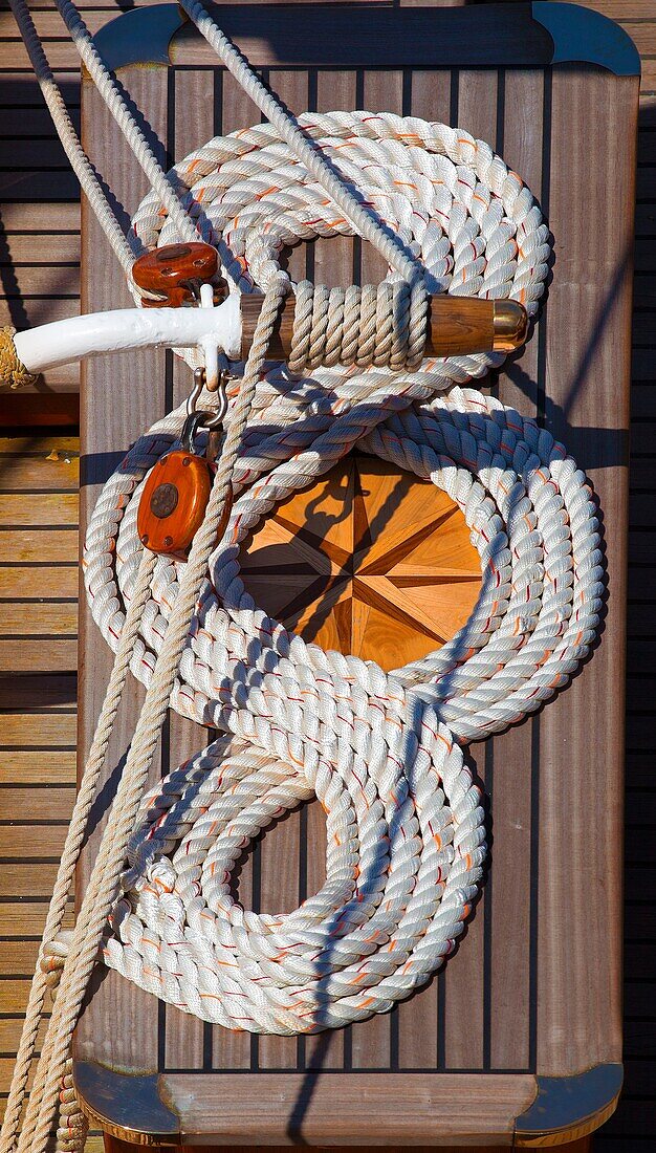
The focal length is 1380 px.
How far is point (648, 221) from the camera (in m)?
1.94
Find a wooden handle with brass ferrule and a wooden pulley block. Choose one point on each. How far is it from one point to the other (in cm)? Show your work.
Wooden handle with brass ferrule: at (441, 325), depth ~ 131.1 cm
Wooden pulley block: at (177, 497), depth ~ 134.7 cm
Offset across the image ~ 30.2 cm
Depth offset = 134.7 - 131.1 = 3.6 cm
Distance = sqrt(offset across the image**2 + depth offset**2) = sqrt(30.2**2 + 3.6**2) = 30.4 cm
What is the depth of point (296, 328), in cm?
128.7
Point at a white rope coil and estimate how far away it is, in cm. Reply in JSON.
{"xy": [311, 687], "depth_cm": 145.1}
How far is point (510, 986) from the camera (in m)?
1.45
